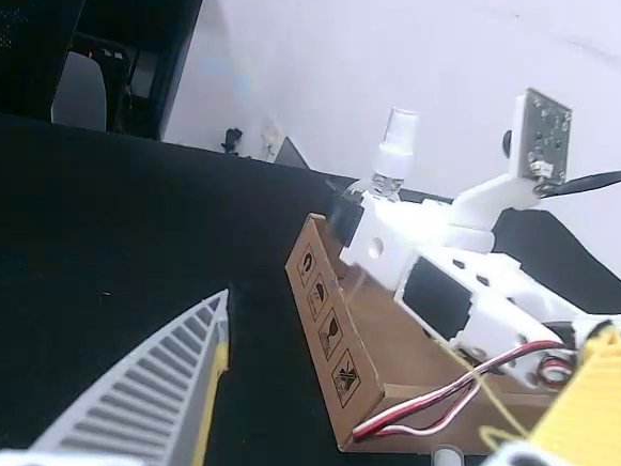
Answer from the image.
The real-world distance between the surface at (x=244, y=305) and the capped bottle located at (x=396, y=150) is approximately 150 mm.
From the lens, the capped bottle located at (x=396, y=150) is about 335 mm away.
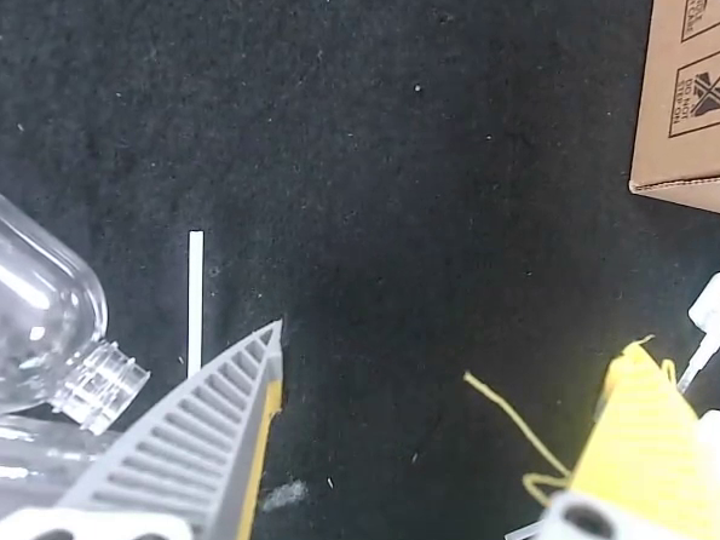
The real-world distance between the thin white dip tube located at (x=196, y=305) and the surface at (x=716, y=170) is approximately 164 mm.
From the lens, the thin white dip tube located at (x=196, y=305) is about 170 mm away.
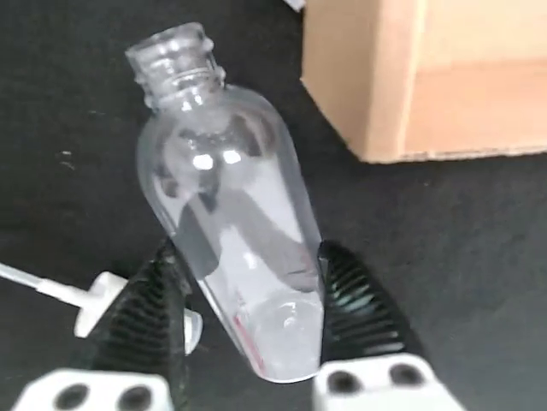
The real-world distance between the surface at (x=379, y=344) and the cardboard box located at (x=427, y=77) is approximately 76 mm.
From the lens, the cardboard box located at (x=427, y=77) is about 113 mm away.
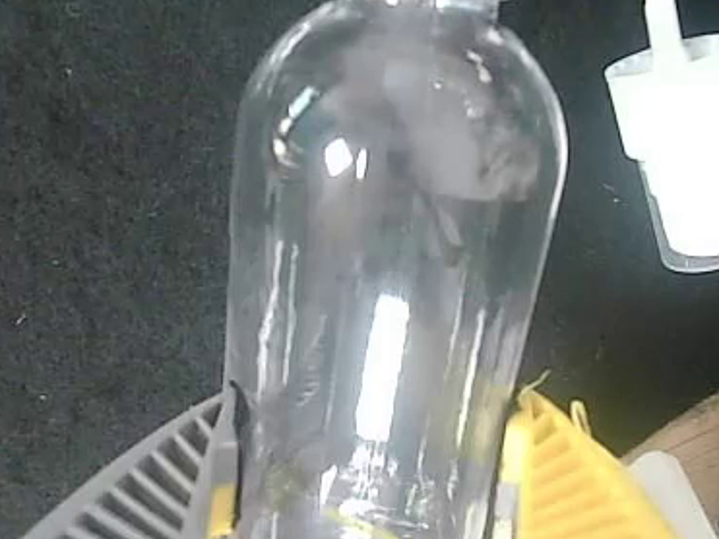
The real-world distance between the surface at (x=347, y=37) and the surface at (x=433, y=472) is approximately 59 mm.
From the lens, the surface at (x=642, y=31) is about 182 mm away.
